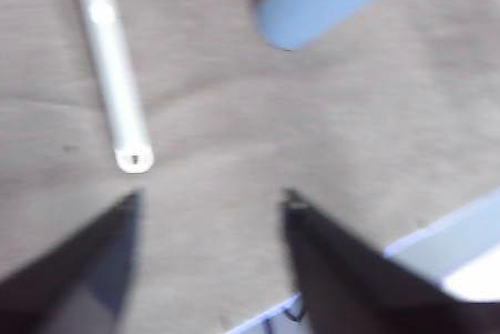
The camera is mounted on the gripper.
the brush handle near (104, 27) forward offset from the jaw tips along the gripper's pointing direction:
9.9 in
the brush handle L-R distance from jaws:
3.1 in left
